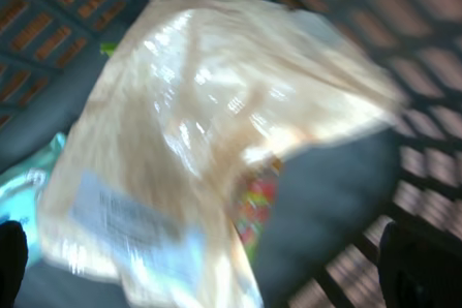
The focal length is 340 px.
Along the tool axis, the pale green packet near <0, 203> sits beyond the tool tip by 10.1 centimeters.
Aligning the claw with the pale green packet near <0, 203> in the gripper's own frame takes 12.8 centimeters to the left and 7.0 centimeters down.
